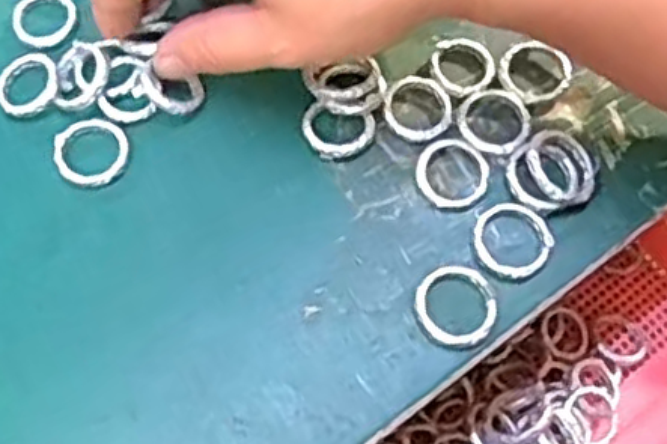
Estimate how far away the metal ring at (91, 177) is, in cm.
29.4
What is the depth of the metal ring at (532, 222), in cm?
28.4
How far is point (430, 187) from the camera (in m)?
0.292
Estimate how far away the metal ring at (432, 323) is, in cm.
27.4
